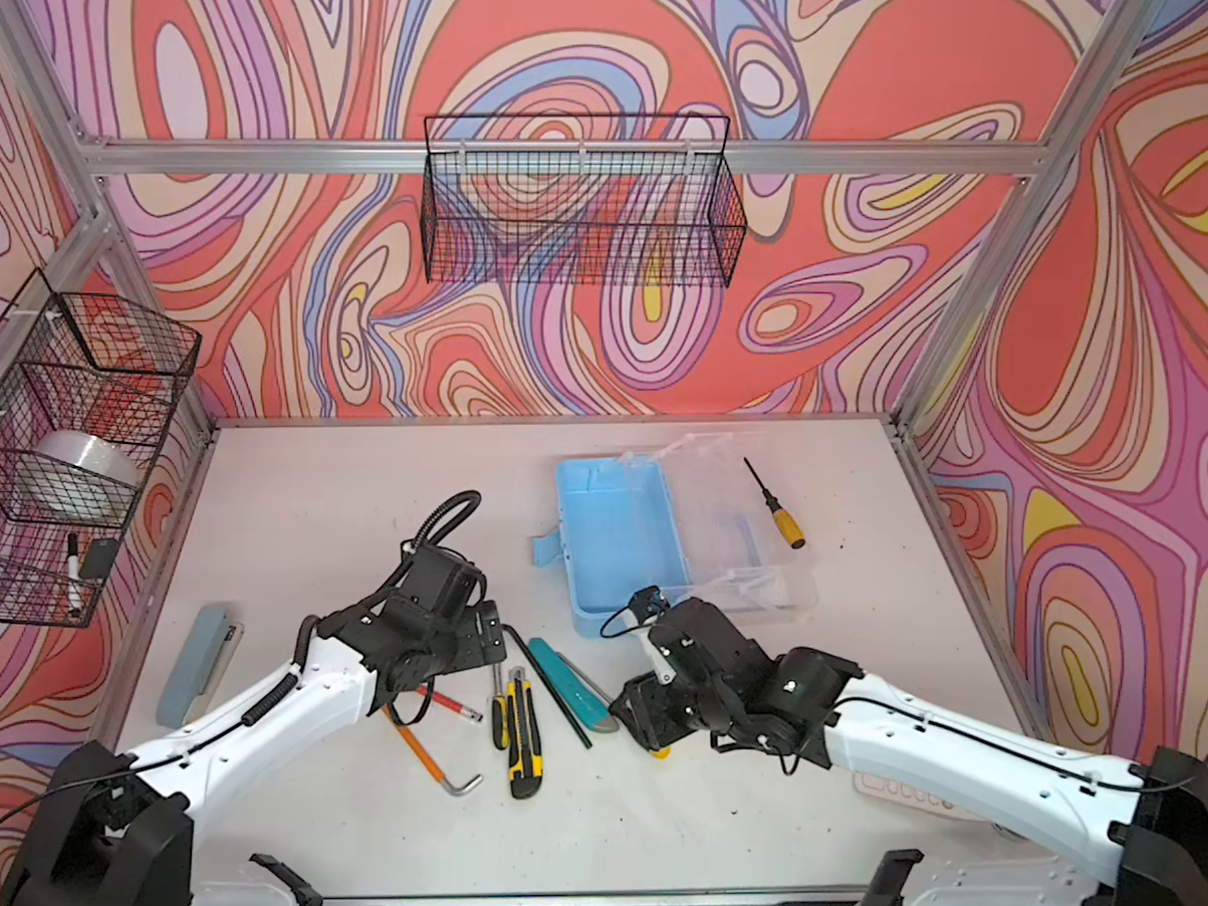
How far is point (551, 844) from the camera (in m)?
0.818
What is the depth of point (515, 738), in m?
0.879
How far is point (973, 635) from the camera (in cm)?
100.0
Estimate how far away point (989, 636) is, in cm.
103.5
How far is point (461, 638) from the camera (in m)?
0.775
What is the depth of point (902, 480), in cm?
116.4
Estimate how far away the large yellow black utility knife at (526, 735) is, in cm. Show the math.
Edge pixels: (526, 671), (526, 799)
Physical size ≈ 15.2 cm
Size in the image = 799 - 671 = 128 px
Focal length ≈ 740 px
Depth = focal length · physical size / size in the image = 740 · 15.2 / 128 = 87.9 cm
